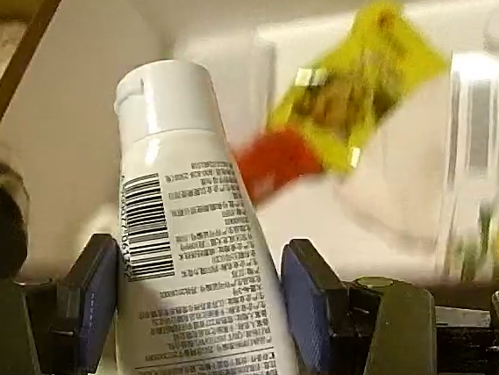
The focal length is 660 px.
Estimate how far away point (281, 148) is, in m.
0.363
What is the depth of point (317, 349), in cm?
9.9
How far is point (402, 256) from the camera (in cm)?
30.1
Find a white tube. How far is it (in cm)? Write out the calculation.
Pixel: (194, 235)
Opposite edges: (122, 264), (264, 240)
Size in the image = sqrt((264 - 122)**2 + (264 - 240)**2) = 144 px
Real size ~ 3.0 cm
Depth = focal length * real size / size in the image = 660 * 3.0 / 144 = 13.8 cm
